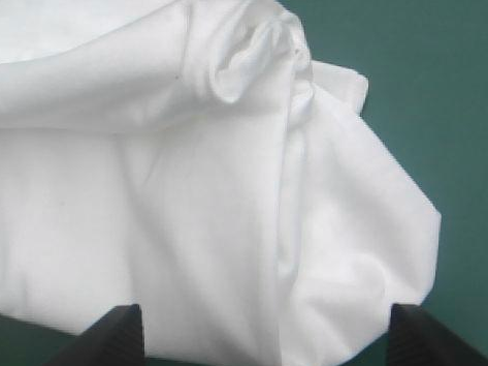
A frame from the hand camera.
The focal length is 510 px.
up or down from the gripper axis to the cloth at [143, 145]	up
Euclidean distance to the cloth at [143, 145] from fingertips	11.5 cm
